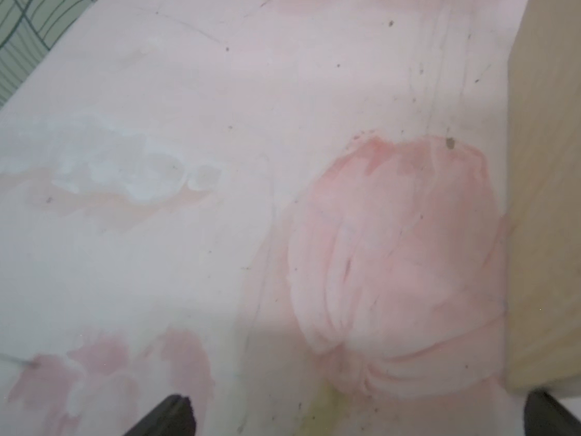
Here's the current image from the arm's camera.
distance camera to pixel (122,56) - 24 cm
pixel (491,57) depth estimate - 16 cm
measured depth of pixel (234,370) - 13 cm
